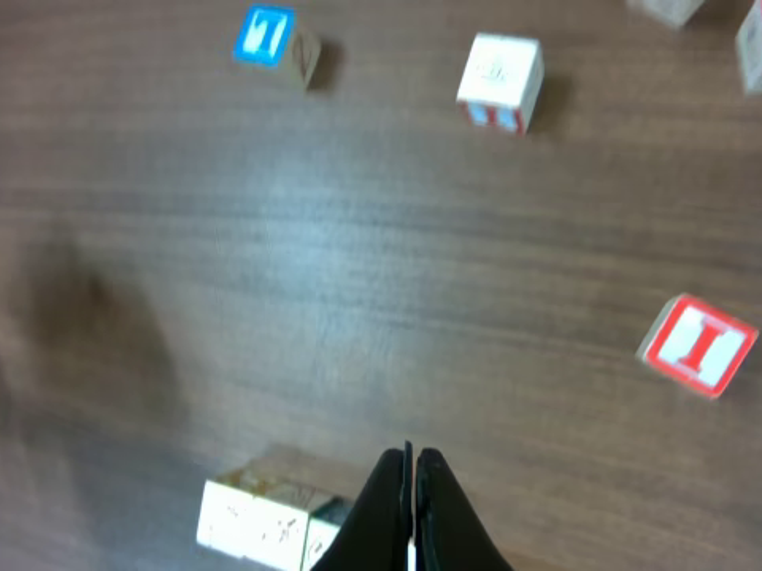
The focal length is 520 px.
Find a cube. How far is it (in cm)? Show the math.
Location: (504, 73)
Endpoints: (489, 125), (514, 38)
Apparent span = √((514 - 489)² + (125 - 38)²) = 91 px
True span ≈ 4.0 cm
Depth = focal length · true span / apparent span = 520 · 4.0 / 91 = 22.9 cm
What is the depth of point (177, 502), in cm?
29.2
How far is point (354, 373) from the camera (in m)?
0.267
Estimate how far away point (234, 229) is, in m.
0.301
